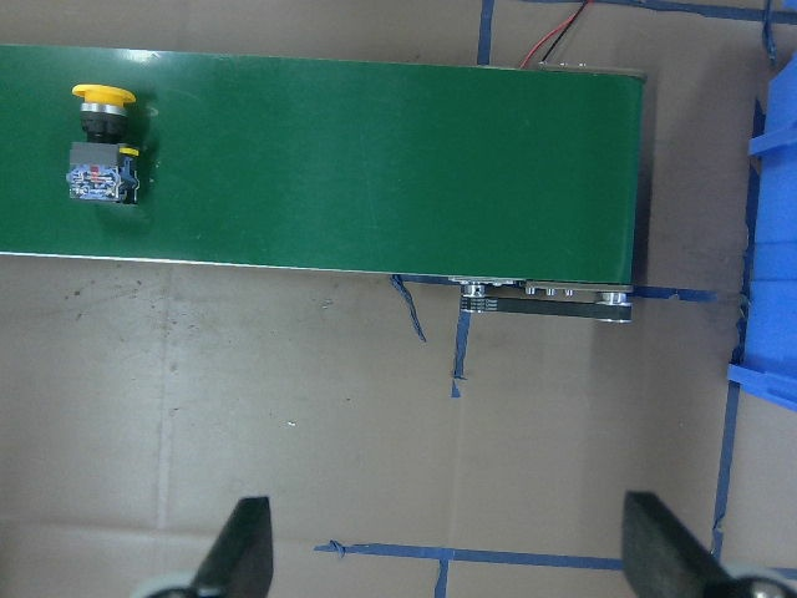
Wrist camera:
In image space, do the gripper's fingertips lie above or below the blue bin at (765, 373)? In the picture, the gripper's fingertips are below the blue bin at (765, 373).
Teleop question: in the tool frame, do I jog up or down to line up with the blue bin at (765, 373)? Move the gripper down.
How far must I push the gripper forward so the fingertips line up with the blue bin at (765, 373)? 11.3 in along the approach axis.
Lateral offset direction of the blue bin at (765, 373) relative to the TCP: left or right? right
